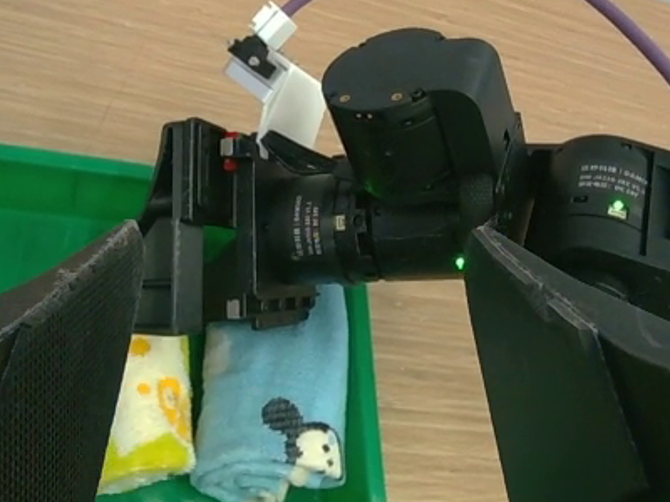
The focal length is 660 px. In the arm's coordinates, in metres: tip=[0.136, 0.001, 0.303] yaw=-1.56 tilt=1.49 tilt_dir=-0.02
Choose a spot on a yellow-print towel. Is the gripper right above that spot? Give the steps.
Yellow-print towel: at (149, 447)
Spot straight below the gripper: (162, 451)
Gap right in the picture ≈ -0.007 m
Gap up in the picture ≈ 0.002 m
Picture right, in the arm's axes = (cos(yaw), sin(yaw)) = (cos(-1.56), sin(-1.56)) = (0.011, -1.000)
Picture up, in the arm's axes = (-sin(yaw), cos(yaw)) = (1.000, 0.011)
Move = gap right · picture right + gap up · picture up = -0.007 · (0.011, -1.000) + 0.002 · (1.000, 0.011) = (0.002, 0.007) m
Target = tip + move = (0.136, 0.001) + (0.002, 0.007) = (0.138, 0.008) m
Distance to move = √(0.002² + 0.007²) = 0.007 m
Lined up (within 0.02 m)? 0.007 < 0.02, so yes
